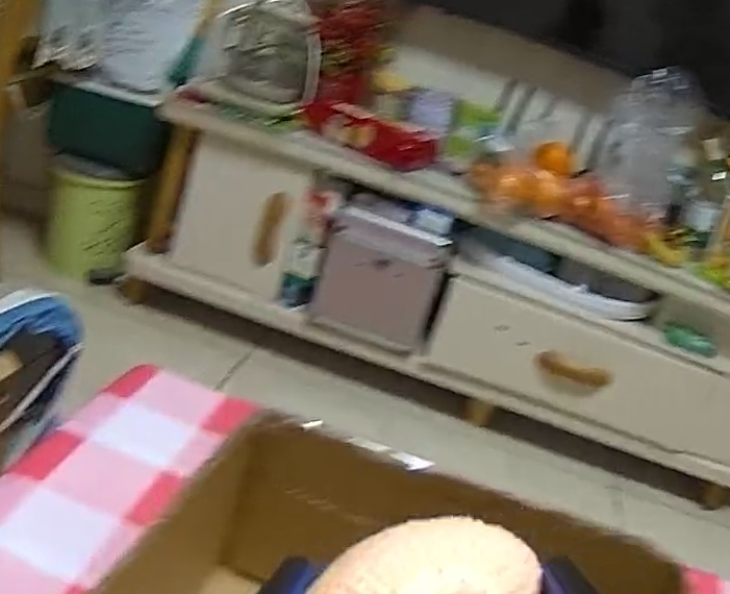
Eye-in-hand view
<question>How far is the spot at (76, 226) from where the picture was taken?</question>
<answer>58.8 inches.</answer>
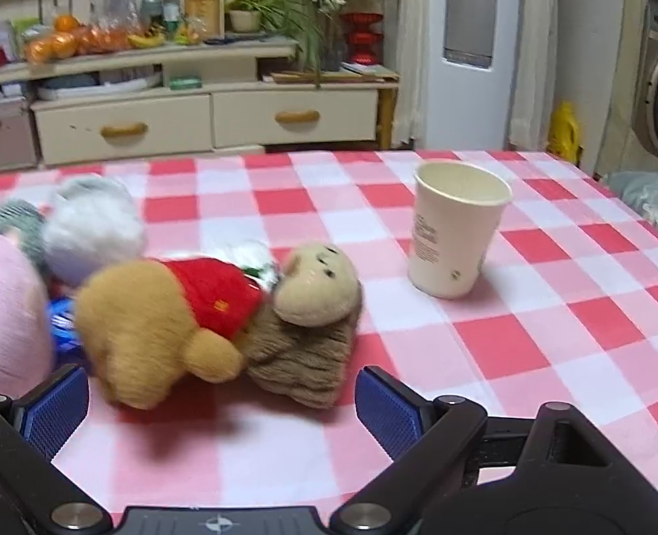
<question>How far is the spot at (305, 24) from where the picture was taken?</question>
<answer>44.1 inches.</answer>
